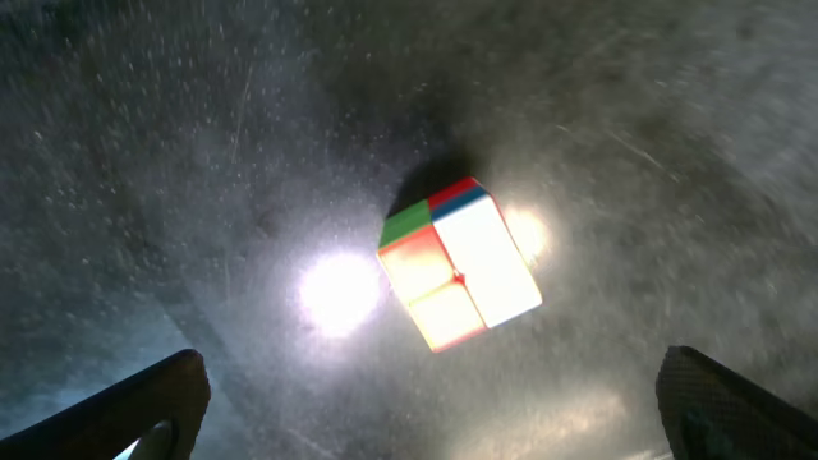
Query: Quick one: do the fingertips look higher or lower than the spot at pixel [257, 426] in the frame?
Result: higher
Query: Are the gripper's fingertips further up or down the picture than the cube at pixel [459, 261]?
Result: down
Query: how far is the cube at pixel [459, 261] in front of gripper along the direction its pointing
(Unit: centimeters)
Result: 6.8 cm
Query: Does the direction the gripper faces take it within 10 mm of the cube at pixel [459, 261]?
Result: no
